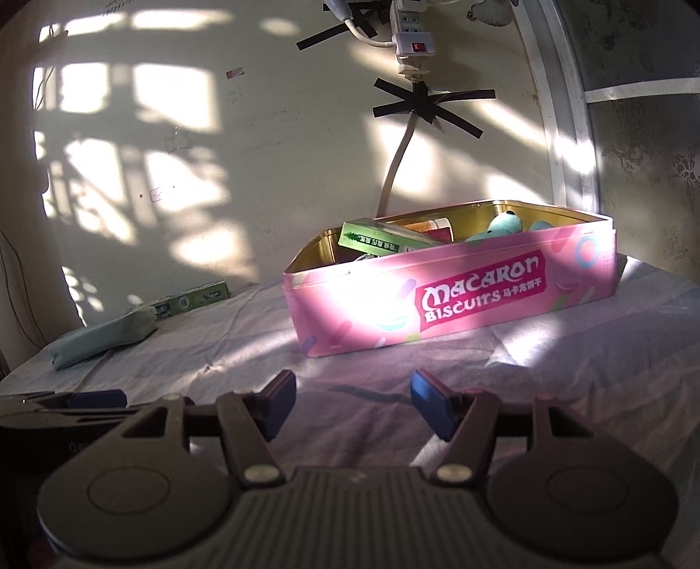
<question>What's the 3D distance the tilted green carton near (371, 240) to the teal plush toy near (502, 225)? (in meters) Leave out the unit.</question>
<answer>0.138</answer>
<question>Estimate the true distance between the point at (463, 383) and the point at (283, 113). (in meters) Leave out the unit.</question>
<answer>0.508</answer>
<question>Not the pixel distance, the real one: how far is the point at (429, 168) from the point at (395, 420)? (in meters) Leave out the unit.</question>
<answer>0.476</answer>
